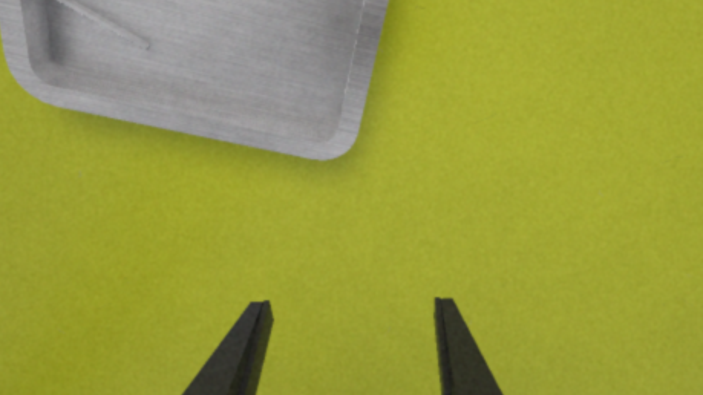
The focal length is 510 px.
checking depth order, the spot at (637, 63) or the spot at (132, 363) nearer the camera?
spot at (637, 63)
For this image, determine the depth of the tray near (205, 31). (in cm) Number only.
18.8
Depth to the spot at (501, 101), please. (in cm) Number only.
19.8
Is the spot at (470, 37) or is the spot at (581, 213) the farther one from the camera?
spot at (581, 213)
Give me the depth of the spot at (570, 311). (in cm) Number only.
25.7
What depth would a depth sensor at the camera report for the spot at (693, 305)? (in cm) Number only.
25.1
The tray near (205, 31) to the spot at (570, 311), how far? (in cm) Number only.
21.5
